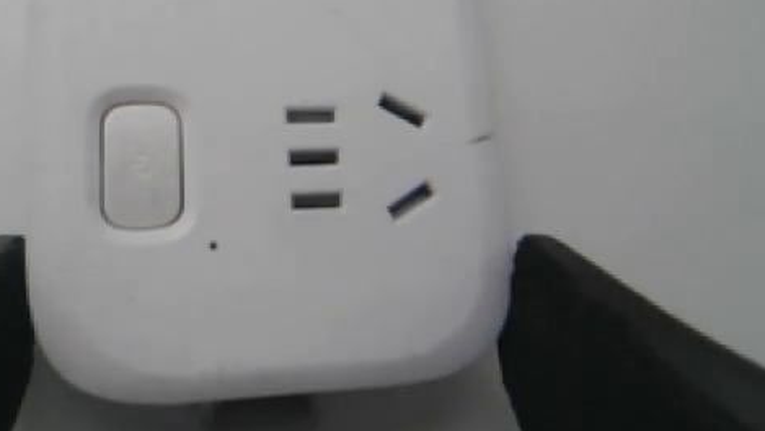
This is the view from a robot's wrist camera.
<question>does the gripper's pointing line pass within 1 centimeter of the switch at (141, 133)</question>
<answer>No</answer>
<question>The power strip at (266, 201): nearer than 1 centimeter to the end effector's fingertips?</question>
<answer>No</answer>
